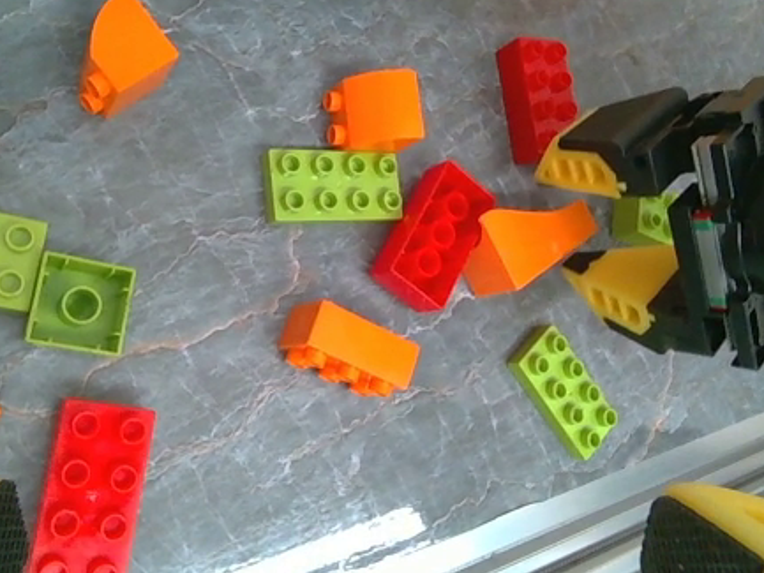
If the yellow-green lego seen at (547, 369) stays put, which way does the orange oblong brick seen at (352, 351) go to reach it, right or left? right
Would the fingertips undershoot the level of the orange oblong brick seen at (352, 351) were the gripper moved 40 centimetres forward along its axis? no
